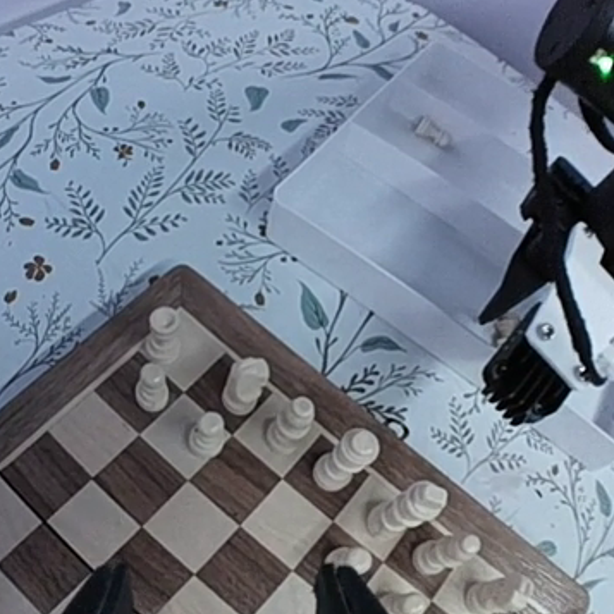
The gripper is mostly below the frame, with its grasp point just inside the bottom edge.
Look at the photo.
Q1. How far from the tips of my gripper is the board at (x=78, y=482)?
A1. 0.166 m.

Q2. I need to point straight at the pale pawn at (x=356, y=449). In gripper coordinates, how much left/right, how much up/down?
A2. Right: 0.051 m, down: 0.062 m.

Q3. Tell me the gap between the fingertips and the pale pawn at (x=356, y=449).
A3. 0.136 m.

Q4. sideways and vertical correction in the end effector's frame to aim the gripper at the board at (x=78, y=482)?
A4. Left: 0.065 m, down: 0.092 m.

